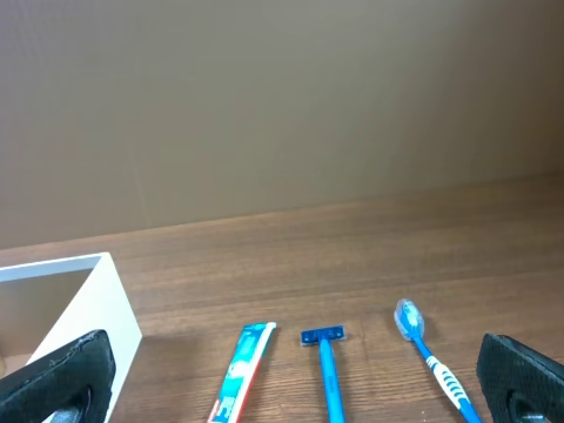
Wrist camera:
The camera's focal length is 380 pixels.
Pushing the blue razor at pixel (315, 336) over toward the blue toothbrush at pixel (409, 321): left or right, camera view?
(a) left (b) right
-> b
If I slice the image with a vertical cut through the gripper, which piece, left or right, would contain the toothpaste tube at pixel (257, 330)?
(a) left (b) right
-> a
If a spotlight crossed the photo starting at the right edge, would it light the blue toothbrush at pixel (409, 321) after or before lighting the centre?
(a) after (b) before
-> b
